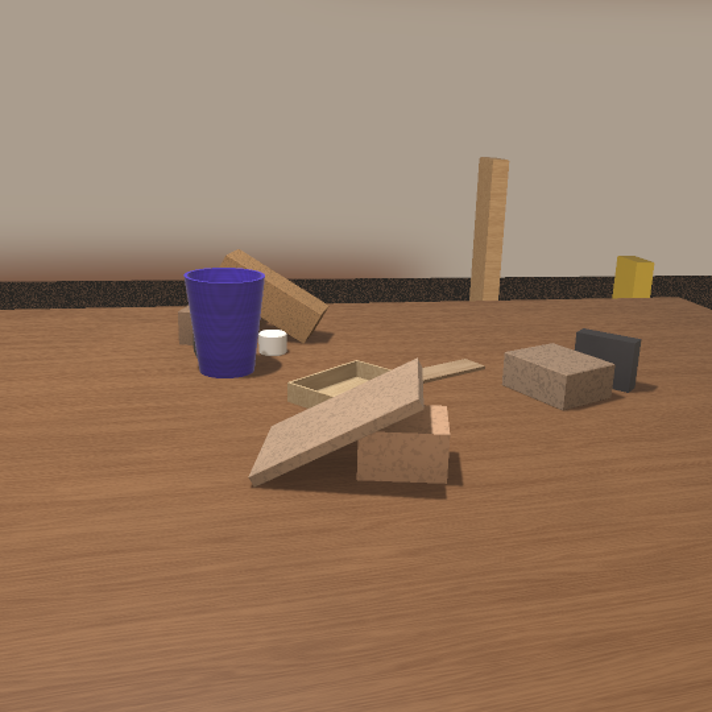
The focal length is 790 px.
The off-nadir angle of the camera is 73°.
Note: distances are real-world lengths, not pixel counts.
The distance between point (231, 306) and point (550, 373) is 31.1cm.
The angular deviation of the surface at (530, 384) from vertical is 0°.
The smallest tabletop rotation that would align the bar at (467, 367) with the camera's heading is 53°.
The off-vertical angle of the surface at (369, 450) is 0°.
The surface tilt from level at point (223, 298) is 83°.
